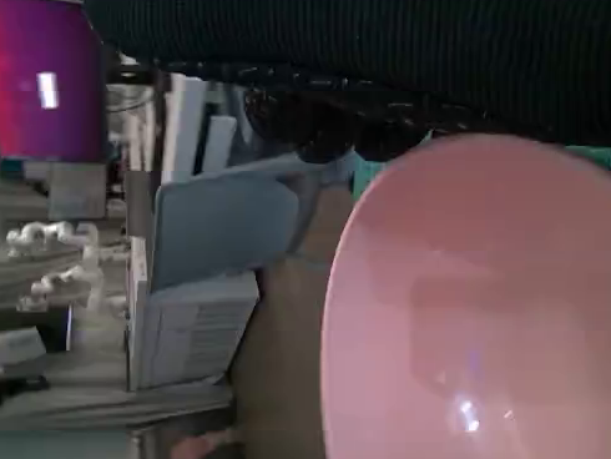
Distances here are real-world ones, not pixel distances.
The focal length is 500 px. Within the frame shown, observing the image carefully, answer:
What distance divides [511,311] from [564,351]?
0.049 feet

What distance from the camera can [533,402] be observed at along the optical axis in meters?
0.133

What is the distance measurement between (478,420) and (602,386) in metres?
0.040

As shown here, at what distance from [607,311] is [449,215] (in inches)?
1.53

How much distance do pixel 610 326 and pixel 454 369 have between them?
0.049 metres

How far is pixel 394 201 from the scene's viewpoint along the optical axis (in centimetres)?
12.3

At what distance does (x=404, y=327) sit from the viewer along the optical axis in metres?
0.144

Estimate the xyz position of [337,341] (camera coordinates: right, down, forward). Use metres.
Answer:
(0.009, 0.032, 0.146)

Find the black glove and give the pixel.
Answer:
(425, 13)

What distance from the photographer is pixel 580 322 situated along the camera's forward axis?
0.369 ft

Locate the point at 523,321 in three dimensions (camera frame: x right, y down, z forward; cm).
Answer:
(5.6, 2.4, 12.8)

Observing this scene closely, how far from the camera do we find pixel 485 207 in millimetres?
111

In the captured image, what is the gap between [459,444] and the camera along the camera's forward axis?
143 mm

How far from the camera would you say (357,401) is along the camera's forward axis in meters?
0.146

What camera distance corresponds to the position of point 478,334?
0.454 feet
